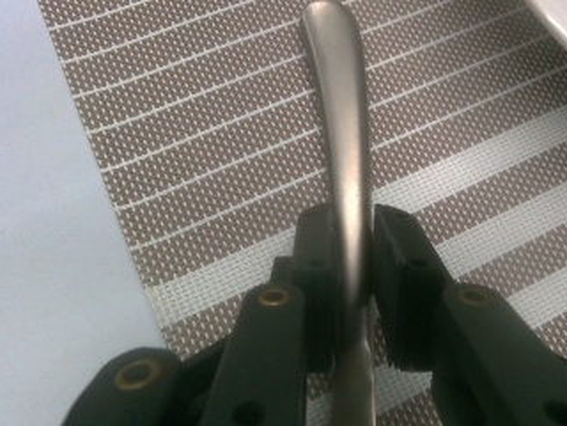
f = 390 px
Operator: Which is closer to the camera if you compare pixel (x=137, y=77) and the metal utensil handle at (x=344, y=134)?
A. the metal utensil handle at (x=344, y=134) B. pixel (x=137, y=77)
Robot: A.
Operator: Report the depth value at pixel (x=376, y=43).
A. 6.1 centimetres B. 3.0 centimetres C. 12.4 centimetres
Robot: C.
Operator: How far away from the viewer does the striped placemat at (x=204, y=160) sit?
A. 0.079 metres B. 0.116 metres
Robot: B.
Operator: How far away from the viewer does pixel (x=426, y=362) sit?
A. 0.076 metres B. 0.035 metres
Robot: A.
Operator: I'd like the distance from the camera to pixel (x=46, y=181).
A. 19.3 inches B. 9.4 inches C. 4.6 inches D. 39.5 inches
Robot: C.
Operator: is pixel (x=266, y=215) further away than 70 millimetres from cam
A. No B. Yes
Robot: B.
